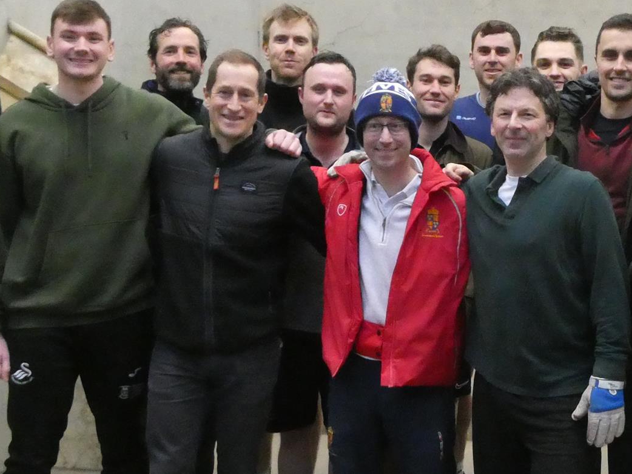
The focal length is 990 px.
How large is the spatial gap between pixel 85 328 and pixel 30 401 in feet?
0.91

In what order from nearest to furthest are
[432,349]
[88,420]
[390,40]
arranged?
[432,349] < [88,420] < [390,40]

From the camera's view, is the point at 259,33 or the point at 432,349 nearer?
the point at 432,349

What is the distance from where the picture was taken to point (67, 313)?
3.15 m

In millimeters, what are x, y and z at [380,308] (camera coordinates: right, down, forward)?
(207, 224, 3079)

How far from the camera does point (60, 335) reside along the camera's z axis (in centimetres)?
318

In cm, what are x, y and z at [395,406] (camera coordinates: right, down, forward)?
(25, 53, 307)

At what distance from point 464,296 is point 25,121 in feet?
4.79

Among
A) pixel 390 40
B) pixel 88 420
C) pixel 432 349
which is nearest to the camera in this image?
pixel 432 349

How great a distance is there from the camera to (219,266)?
10.3 feet

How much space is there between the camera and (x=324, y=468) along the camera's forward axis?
17.0 ft

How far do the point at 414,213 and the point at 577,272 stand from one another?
55 centimetres

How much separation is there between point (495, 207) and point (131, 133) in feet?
3.93

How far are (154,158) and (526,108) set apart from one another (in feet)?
4.02

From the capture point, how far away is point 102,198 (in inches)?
125

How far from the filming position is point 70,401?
127 inches

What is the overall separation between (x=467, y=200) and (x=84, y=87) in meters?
1.26

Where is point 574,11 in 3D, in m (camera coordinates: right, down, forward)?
(2.13, -1.86, 7.93)

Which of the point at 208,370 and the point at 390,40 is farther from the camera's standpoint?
the point at 390,40

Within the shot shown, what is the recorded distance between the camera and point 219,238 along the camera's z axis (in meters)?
3.14

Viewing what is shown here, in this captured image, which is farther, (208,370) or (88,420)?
(88,420)

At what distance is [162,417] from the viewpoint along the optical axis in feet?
10.5

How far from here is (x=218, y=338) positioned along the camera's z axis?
314 cm
